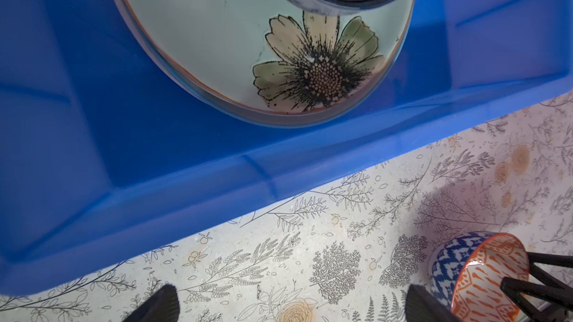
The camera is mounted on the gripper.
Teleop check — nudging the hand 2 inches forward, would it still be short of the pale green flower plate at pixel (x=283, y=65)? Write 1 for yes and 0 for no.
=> 1
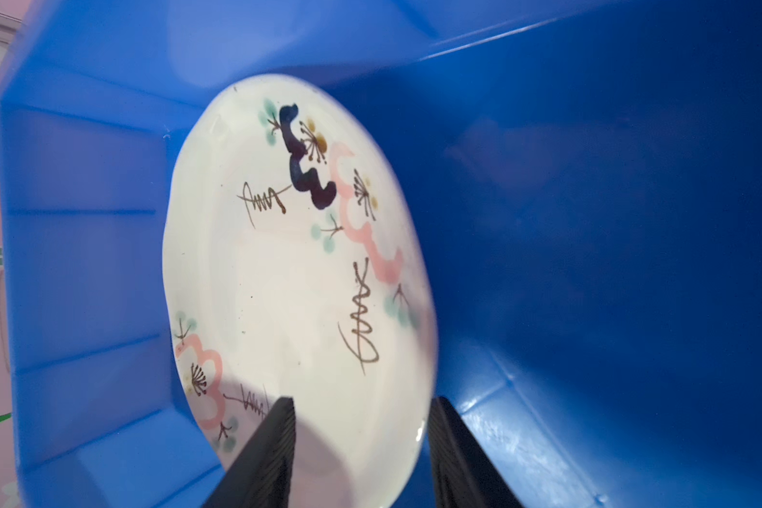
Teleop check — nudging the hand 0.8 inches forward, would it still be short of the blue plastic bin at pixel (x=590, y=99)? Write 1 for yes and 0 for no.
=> 1
